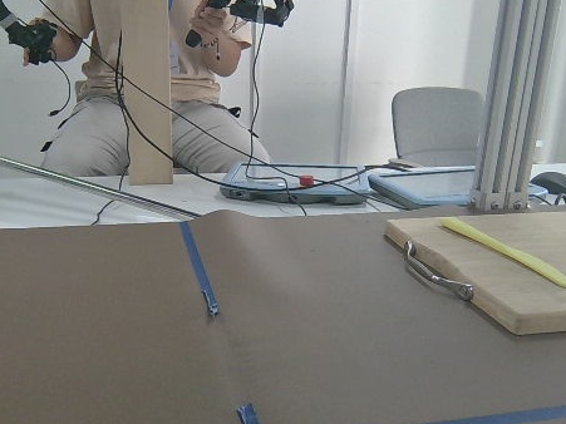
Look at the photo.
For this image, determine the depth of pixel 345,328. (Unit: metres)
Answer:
About 0.436 m.
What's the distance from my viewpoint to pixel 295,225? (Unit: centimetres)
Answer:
About 67.1 cm.
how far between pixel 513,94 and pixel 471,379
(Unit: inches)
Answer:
About 17.0 in.
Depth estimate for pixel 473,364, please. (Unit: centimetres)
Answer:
About 39.3 cm.
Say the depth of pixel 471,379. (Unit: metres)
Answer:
About 0.376 m.
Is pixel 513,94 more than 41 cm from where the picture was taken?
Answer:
Yes.
